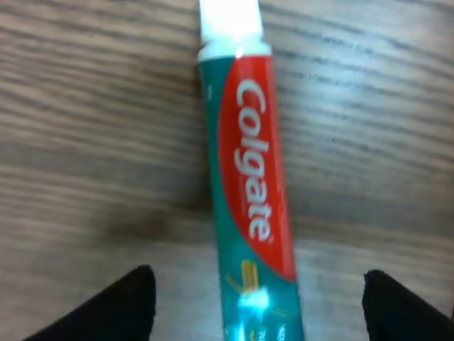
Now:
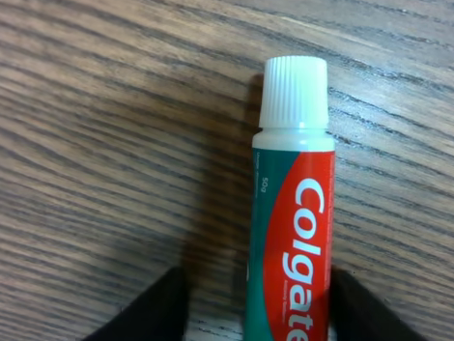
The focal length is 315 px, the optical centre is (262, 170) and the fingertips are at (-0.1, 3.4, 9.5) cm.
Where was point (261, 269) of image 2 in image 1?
[218, 169]
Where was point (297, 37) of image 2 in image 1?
out of view
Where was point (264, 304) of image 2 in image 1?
[225, 200]
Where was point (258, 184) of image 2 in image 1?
[205, 93]
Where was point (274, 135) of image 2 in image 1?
[213, 46]
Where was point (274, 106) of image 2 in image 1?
[209, 18]
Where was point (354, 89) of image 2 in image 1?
[290, 4]
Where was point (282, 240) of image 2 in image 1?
[231, 139]
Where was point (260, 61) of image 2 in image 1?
out of view
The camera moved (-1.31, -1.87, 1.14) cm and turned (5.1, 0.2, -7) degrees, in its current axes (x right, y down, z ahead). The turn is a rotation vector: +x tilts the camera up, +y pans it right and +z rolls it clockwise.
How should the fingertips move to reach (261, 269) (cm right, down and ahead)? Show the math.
In image 1: (218, 169)
Lens distortion: small
Corrected for the turn = (218, 169) rotated by (-5.1, -0.2, 7) degrees = (215, 192)
Disparity in y = 192 - 269 = -77 px
Pixels from centre = 192 - 170 = 22 px
Depth = (focal length * move down - pixels from centre * move ahead) / disparity = (315 * (-1.87) - 22 * 1.14) / (-77) = (-589.05 - 25.08) / (-77) = -614.13 / (-77) = 8.0 cm
Right of the camera = (x - centre x) * depth / focal length = (261 - 262) * 8.0 / 315 = 0.0 cm
Down from the camera = (y - centre y) * depth / focal length = (269 - 170) * 8.0 / 315 = 2.5 cm
Offset = (right, down, depth) - fingertips = (0.0, 2.5, 8.0) - (-0.1, 3.4, 9.5) = (0.1, -0.9, -1.5) cm
Would closing now pinch that exact spot? maybe
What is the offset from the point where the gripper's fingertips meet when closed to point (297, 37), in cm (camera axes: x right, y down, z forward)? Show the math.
In image 1: out of view, so can't triangulate
Depth ~ 9.2 cm
Right of the camera = (x - centre x) * depth / focal length = (297 - 262) * 9.2 / 315 = 1.0 cm
Down from the camera = (y - centre y) * depth / focal length = (37 - 170) * 9.2 / 315 = -3.9 cm
Offset = (right, down, depth) - fingertips = (1.0, -3.9, 9.2) - (-0.1, 3.4, 9.5) = (1.1, -7.3, -0.3) cm
Would closing now pinch that exact spot? no
